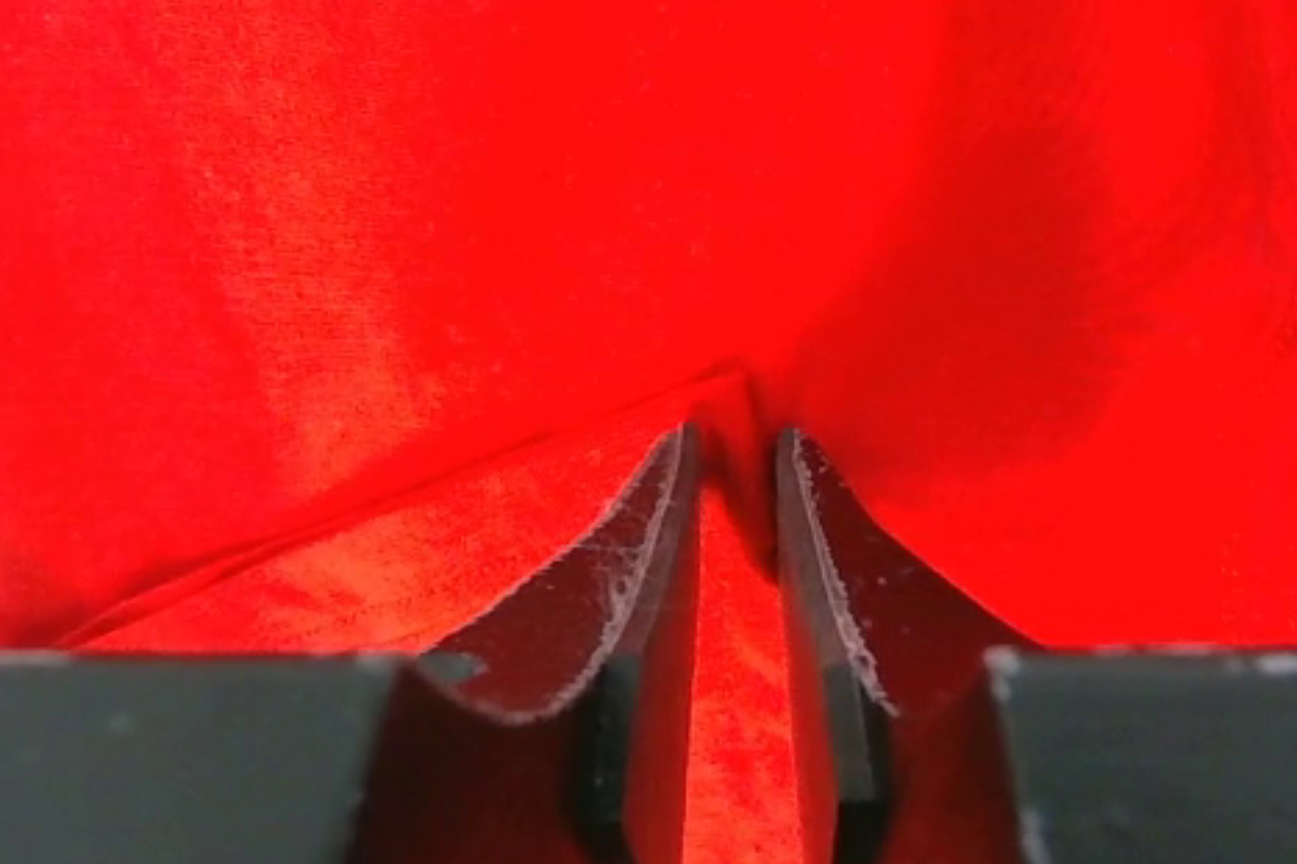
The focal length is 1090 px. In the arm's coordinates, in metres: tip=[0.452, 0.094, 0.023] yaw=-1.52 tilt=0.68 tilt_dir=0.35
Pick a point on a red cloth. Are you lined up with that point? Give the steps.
Red cloth: pixel (431, 73)
Going straight down, the gripper lands at: (742, 456)
Gap right in the picture ≈ -0.043 m
Gap up in the picture ≈ 0.052 m
Picture right, in the arm's axes = (cos(yaw), sin(yaw)) = (cos(-1.52), sin(-1.52)) = (0.051, -0.999)
Picture up, in the arm's axes = (-sin(yaw), cos(yaw)) = (0.999, 0.051)
Move = gap right × picture right + gap up × picture up = -0.043 × (0.051, -0.999) + 0.052 × (0.999, 0.051) = (0.050, 0.046) m
Goal = tip + move = (0.452, 0.094) + (0.050, 0.046) = (0.502, 0.140) m
Distance to move = √(0.050² + 0.046²) = 0.068 m
Lined up (within 0.02 m)? 0.068 ≥ 0.02, so no
